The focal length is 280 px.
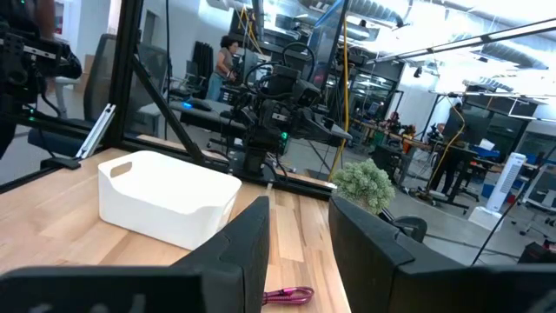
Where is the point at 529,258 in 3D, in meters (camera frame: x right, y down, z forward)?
(2.330, 0.928, 2.555)

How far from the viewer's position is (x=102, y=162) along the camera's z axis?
61.1 centimetres

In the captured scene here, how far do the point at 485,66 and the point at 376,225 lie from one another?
20.159 feet

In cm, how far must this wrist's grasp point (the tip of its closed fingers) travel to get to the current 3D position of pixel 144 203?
34.2

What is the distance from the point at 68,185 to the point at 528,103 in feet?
20.760

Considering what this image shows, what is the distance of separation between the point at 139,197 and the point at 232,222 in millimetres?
356

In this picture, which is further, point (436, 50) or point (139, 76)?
point (436, 50)

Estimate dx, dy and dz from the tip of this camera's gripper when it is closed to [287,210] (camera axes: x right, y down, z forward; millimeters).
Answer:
(17, 103, 530)

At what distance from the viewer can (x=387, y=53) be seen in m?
5.213

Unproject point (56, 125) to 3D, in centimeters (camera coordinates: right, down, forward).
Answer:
(-56.0, -8.1, 70.7)

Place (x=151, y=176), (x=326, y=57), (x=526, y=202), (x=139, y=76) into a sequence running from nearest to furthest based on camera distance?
(x=151, y=176) < (x=139, y=76) < (x=326, y=57) < (x=526, y=202)

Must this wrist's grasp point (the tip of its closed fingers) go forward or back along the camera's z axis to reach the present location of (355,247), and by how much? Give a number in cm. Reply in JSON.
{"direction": "back", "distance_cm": 3.0}

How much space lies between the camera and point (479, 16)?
170.93 inches

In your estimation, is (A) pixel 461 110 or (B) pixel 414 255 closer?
(B) pixel 414 255

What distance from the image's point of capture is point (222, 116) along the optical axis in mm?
1232

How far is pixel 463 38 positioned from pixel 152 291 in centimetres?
532.0

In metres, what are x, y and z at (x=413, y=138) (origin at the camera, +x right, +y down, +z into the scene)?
(2.469, -0.339, 5.032)

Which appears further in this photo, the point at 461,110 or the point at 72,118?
the point at 461,110

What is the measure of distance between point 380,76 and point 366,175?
17.126 feet

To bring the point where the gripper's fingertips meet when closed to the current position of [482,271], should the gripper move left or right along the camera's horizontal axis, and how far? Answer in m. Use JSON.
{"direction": "right", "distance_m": 0.018}

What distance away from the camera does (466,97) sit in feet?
16.074

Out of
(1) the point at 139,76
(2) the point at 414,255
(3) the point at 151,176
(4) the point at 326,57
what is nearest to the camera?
(2) the point at 414,255

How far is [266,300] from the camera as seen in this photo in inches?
13.95

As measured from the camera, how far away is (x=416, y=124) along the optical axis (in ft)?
17.023

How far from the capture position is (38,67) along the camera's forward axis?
1.966 ft

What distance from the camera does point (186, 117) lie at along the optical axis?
1.196 m

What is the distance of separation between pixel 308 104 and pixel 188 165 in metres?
0.268
